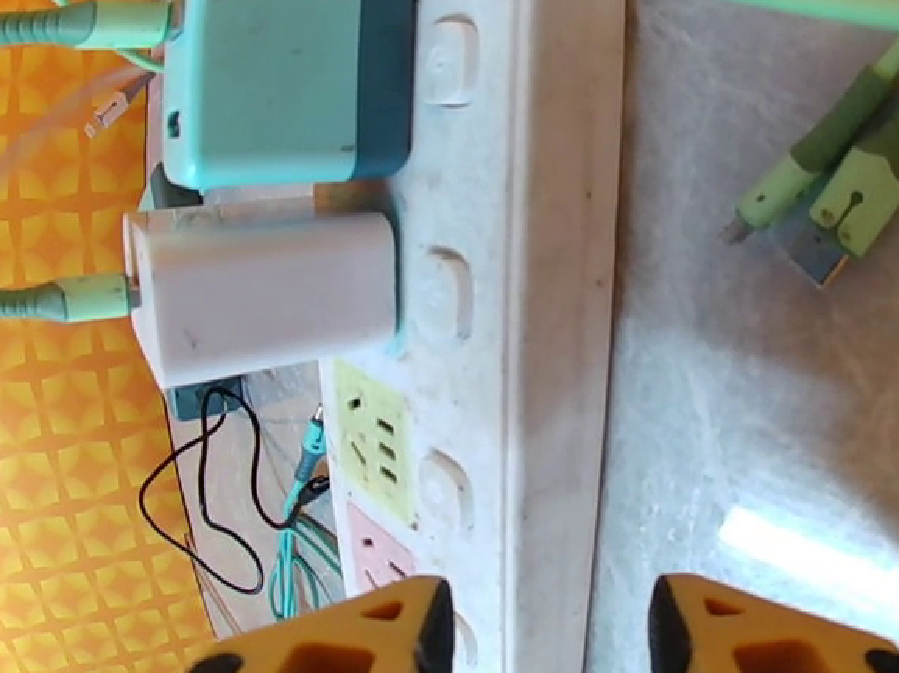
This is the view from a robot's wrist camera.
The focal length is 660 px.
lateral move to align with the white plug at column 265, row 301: 5.3 centimetres to the left
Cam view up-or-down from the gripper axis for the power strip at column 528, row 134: up
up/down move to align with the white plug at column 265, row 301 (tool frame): 2.6 centimetres up
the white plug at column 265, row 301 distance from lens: 11.0 centimetres
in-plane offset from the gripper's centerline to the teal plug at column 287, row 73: 4.7 centimetres to the left, 6.5 centimetres up
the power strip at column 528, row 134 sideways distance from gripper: 0.6 centimetres to the left
